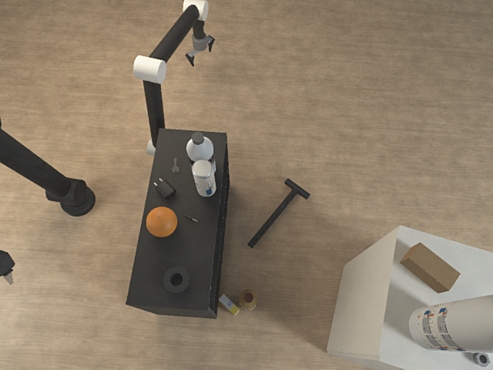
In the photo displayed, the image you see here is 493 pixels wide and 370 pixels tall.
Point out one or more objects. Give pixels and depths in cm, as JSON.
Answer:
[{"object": "hammer", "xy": [279, 210], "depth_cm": 138.9}, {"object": "bottle", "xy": [248, 300], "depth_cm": 115.2}]

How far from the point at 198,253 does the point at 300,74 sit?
106.9 cm

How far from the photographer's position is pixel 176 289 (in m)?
0.904

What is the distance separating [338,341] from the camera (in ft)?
3.624

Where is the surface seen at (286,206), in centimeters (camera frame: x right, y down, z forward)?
(15.4, 8.5, 140.6)

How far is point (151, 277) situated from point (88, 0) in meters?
1.590

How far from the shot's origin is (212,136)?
110.1 cm

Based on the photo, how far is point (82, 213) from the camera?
1372mm

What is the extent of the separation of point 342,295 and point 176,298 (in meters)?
0.599

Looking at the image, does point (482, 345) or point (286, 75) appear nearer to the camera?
point (482, 345)

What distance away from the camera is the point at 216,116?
62.32 inches

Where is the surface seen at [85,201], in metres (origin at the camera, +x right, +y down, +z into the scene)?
(-0.614, 0.063, 1.379)

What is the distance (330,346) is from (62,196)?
104.0cm

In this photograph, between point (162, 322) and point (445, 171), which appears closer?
point (162, 322)

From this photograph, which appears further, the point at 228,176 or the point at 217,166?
the point at 228,176

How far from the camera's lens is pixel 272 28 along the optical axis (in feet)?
5.872

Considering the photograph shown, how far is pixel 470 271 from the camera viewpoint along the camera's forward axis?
0.840m

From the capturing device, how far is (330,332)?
1235 mm
